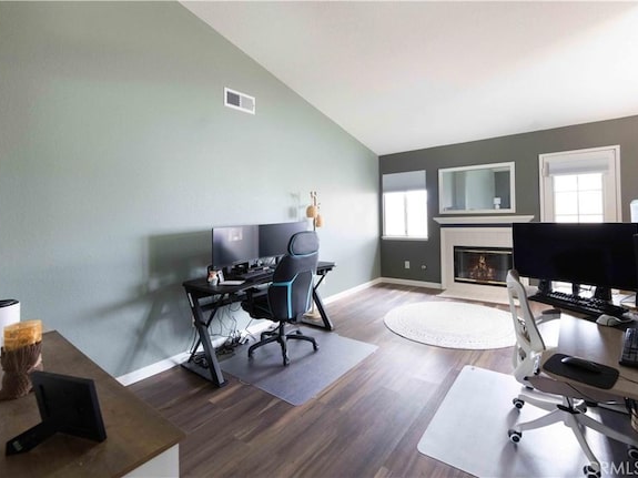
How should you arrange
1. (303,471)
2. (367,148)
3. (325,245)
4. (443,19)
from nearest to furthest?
1. (303,471)
2. (443,19)
3. (325,245)
4. (367,148)

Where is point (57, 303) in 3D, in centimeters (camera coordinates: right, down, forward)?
(-185, 45, 208)

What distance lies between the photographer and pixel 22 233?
194 centimetres

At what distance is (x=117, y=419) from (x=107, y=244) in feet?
6.13

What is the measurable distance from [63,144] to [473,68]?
385 cm

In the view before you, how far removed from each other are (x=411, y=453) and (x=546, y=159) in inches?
182

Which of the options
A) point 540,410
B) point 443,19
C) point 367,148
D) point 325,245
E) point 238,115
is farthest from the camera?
point 367,148

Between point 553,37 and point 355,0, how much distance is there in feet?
6.01

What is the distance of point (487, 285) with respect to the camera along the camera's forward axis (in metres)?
4.89

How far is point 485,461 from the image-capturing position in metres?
1.58

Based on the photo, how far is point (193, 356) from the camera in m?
2.79

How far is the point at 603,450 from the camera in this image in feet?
5.33

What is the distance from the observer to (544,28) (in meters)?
2.56

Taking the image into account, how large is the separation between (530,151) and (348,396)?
15.0 feet

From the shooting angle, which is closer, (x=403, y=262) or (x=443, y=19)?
(x=443, y=19)

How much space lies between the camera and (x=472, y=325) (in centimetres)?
355

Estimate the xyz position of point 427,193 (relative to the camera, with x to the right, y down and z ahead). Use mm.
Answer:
(2030, -848, 5444)

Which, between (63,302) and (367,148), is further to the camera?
(367,148)

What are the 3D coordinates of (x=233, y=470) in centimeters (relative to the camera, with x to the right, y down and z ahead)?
(-45, 124, 157)

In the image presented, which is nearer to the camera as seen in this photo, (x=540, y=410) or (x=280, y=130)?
(x=540, y=410)

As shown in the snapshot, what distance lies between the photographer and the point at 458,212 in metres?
5.16

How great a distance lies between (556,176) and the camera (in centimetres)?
432

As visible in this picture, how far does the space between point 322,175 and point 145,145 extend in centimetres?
250
